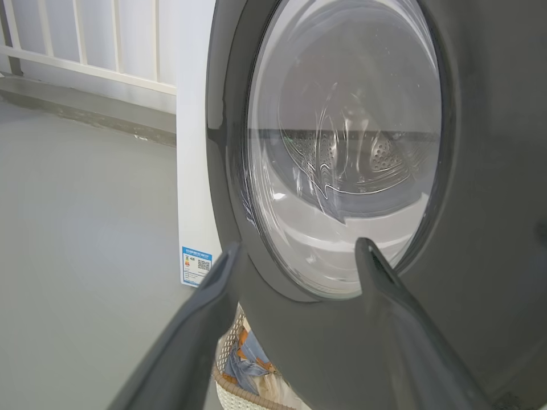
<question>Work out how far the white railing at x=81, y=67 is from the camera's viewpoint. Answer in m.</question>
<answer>1.32</answer>
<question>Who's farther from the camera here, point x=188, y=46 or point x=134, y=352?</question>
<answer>point x=134, y=352</answer>
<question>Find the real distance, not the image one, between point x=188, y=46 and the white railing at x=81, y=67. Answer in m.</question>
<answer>1.23</answer>
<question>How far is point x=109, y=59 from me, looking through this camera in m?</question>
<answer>1.29</answer>
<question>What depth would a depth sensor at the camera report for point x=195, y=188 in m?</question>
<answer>0.51</answer>
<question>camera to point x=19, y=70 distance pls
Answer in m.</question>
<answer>1.47</answer>
